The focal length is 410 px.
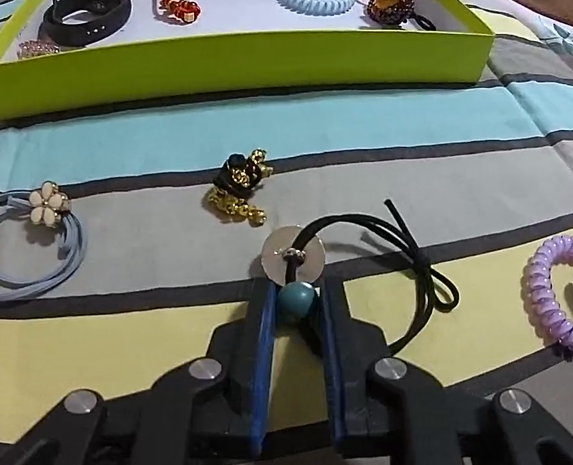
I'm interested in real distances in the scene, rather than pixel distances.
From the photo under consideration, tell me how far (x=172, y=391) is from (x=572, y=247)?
0.527 ft

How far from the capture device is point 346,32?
0.170m

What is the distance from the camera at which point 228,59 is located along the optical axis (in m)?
0.172

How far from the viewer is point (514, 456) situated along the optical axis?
0.054 m

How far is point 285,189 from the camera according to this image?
0.157 meters

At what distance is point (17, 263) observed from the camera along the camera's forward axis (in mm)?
128

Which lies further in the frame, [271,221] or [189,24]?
[189,24]

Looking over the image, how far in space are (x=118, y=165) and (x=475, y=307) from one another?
0.149 metres

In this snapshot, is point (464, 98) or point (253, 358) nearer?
point (253, 358)

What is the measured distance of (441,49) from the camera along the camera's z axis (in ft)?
0.613

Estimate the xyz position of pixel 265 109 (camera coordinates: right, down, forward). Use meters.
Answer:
(-0.010, -0.057, 0.184)

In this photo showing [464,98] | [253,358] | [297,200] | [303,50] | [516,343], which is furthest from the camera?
[464,98]

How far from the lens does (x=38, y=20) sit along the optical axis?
0.689 feet

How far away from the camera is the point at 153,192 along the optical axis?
6.00 inches

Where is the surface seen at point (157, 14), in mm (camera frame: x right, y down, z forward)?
(-88, -144, 235)

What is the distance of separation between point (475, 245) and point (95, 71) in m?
0.179

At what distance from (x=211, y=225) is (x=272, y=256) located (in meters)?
0.028

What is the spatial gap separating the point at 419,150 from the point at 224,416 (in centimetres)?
14.4

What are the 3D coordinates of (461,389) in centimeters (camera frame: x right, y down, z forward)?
(5.4, 5.1, 11.4)

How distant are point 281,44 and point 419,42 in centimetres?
7.1

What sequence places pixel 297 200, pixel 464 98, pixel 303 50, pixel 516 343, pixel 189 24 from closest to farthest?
1. pixel 516 343
2. pixel 297 200
3. pixel 303 50
4. pixel 464 98
5. pixel 189 24

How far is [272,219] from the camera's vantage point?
0.488 feet
